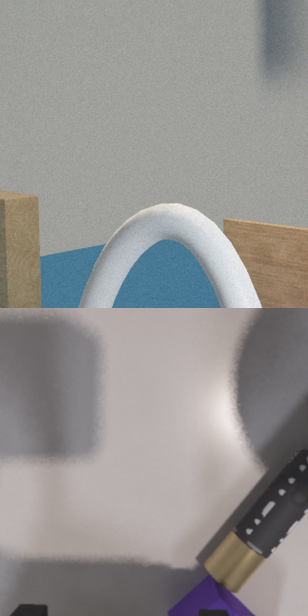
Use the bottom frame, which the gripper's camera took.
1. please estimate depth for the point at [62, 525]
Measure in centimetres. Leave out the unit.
12.4
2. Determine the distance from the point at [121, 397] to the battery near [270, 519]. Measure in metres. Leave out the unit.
0.061
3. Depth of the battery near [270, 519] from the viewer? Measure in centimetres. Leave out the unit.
11.0
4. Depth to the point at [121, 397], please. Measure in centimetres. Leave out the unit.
11.7
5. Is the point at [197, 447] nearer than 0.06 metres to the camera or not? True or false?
false
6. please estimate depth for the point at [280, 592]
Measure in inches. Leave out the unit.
5.0
